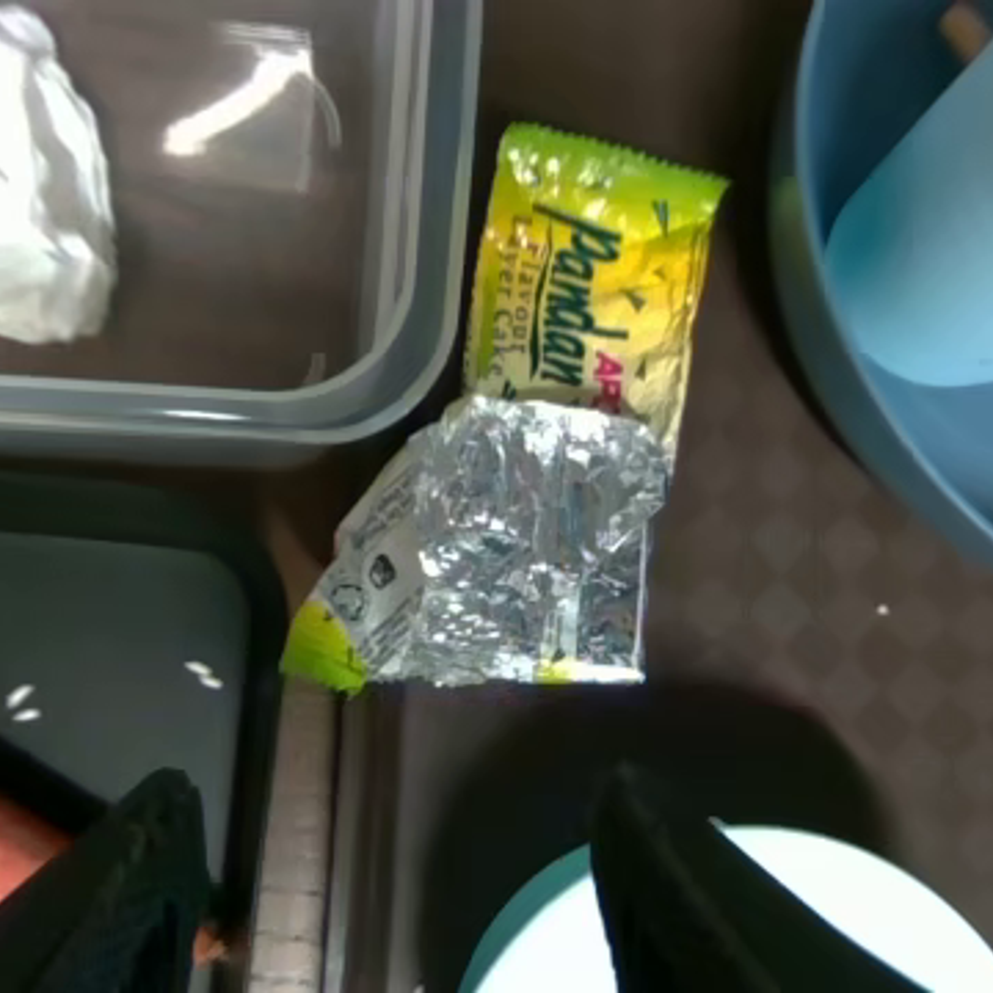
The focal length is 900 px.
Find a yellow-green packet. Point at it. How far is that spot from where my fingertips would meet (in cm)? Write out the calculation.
Where the fingertips would meet: at (381, 814), depth ≈ 9.5 cm
Yellow-green packet: at (599, 216), depth ≈ 21.3 cm
Forward = object depth − fingertip depth = 21.3 − 9.5 = 11.8 cm
Right of the fingertips ≈ 5.1 cm
Down from the fingertips ≈ -10.0 cm
Straight-line distance = √(forward² + right² + down²) = √(11.8² + 5.1² + (-10.0)²) = 16.3 cm
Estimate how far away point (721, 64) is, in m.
0.236
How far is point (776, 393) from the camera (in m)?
0.226
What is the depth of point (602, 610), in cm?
20.5
